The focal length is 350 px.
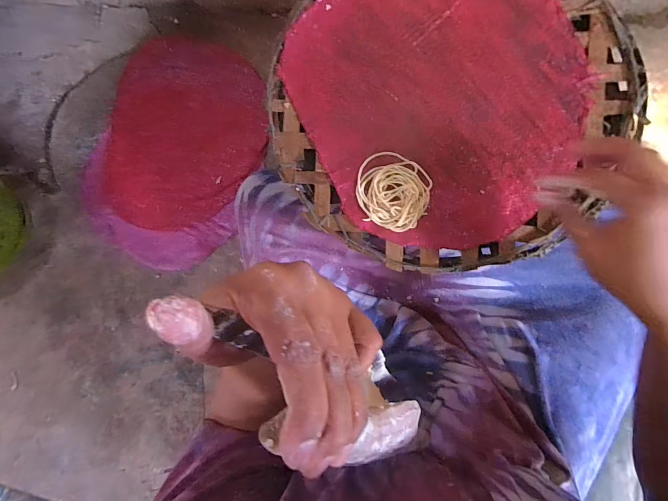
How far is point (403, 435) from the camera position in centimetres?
24.5

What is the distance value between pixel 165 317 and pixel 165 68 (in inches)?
33.15

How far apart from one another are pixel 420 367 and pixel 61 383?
658mm

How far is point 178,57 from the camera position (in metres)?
0.768

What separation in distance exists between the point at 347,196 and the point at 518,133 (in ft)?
0.664

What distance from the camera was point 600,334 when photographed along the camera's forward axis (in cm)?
41.3

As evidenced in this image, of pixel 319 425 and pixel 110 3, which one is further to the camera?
pixel 110 3

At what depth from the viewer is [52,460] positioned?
636 millimetres

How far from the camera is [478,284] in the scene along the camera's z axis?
0.472m

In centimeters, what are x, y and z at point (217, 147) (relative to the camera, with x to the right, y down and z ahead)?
(-23.8, -21.1, 71.6)

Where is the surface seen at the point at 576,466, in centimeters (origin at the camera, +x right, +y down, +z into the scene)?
(28.4, 25.3, 40.5)

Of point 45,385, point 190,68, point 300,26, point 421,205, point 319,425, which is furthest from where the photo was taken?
point 190,68

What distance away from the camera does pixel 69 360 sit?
66.0cm

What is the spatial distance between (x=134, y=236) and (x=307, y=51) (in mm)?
503

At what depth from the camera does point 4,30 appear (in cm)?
81.7

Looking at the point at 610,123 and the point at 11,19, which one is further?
the point at 11,19

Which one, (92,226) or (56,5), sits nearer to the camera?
(92,226)

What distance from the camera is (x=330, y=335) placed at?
163 mm

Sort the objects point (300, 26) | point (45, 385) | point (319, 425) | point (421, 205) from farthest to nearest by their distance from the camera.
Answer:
point (45, 385), point (300, 26), point (421, 205), point (319, 425)

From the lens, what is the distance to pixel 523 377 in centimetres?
42.3

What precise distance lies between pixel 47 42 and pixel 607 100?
1.135m

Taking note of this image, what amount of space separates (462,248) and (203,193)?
53.3 cm

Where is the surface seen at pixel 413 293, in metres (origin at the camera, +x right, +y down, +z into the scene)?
(0.115, 0.062, 0.502)
